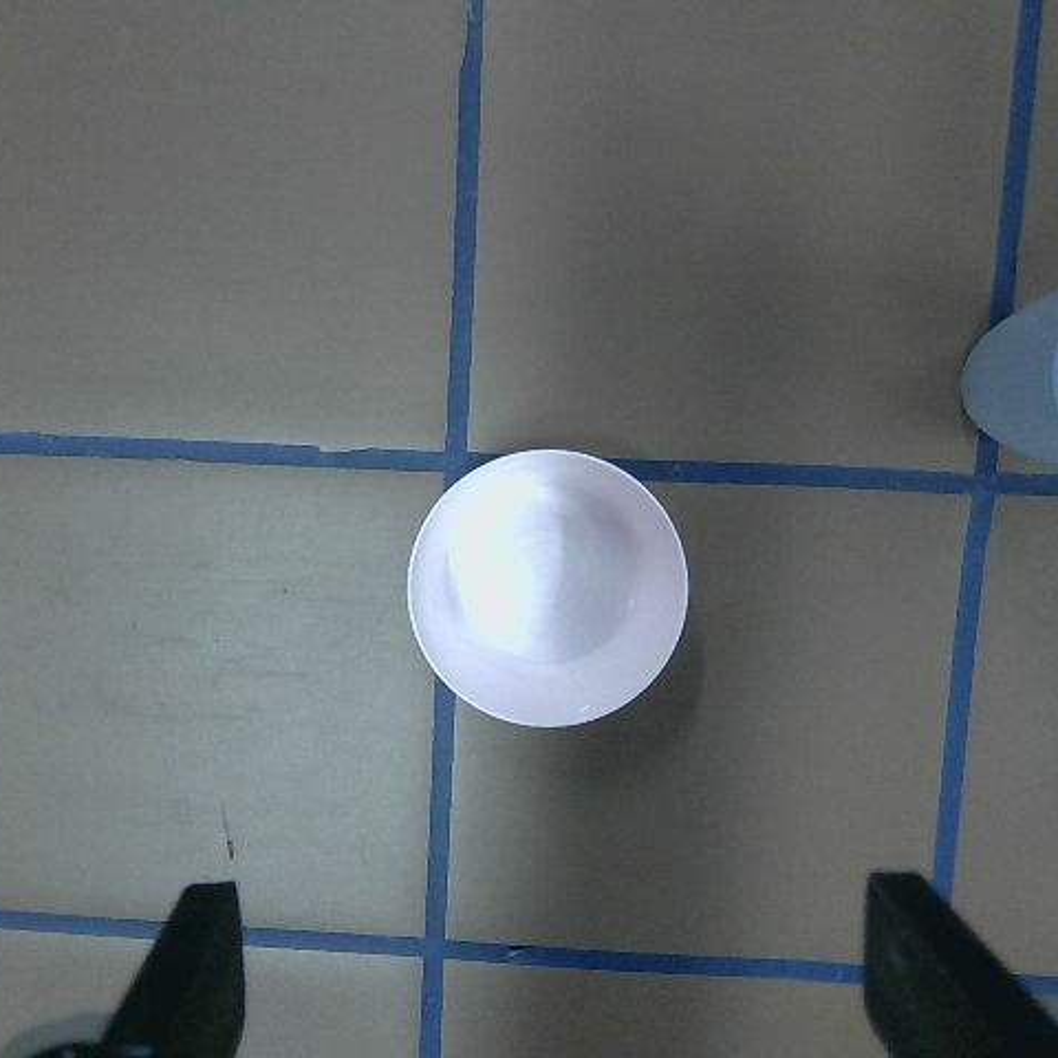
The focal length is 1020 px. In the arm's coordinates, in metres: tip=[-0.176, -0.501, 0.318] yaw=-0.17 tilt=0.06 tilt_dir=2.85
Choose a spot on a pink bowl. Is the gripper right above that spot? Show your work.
Pink bowl: pixel (547, 583)
Spot straight below the gripper: (533, 589)
Offset right in the image ≈ 0.008 m
Offset up in the image ≈ 0.003 m
Image right, in the arm's axes = (cos(yaw), sin(yaw)) = (cos(-0.17), sin(-0.17)) = (0.986, -0.169)
Image up, in the arm's axes = (-sin(yaw), cos(yaw)) = (0.169, 0.986)
Move = offset right × image right + offset up × image up = 0.008 × (0.986, -0.169) + 0.003 × (0.169, 0.986) = (0.008, 0.002) m
Target = tip + move = (-0.176, -0.501) + (0.008, 0.002) = (-0.168, -0.499) m
Distance to move = √(0.008² + 0.002²) = 0.008 m
Lined up (within 0.02 m)? 0.008 < 0.02, so yes
